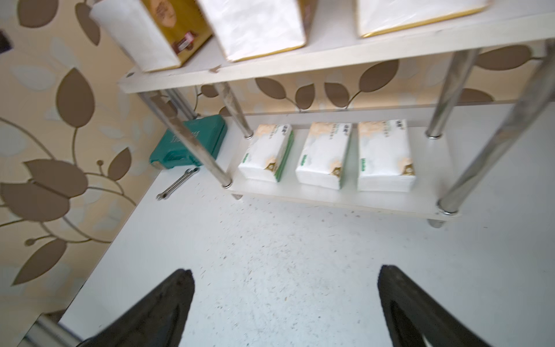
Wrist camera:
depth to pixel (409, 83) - 52.2 centimeters
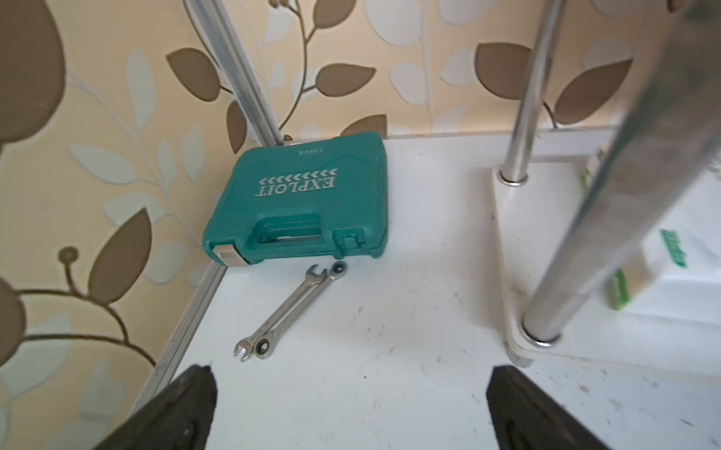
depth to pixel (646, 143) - 10.4 centimeters
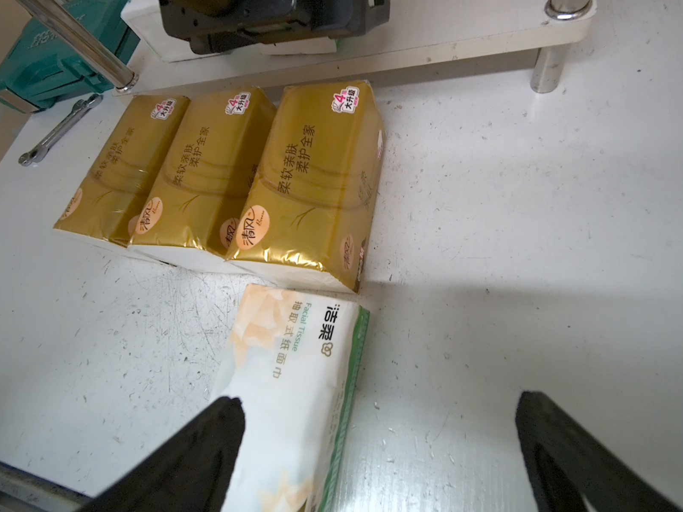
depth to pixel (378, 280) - 24.9 centimeters
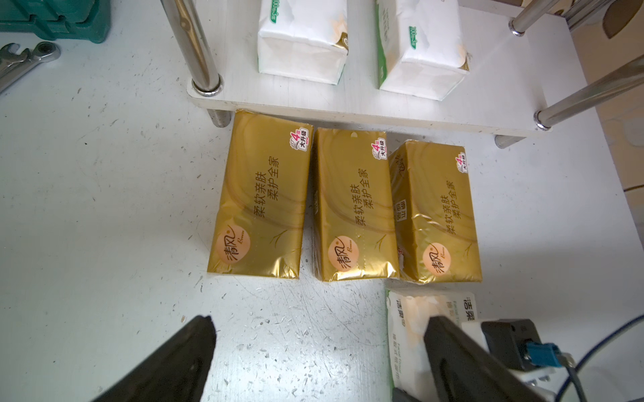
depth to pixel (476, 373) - 6.7 centimeters
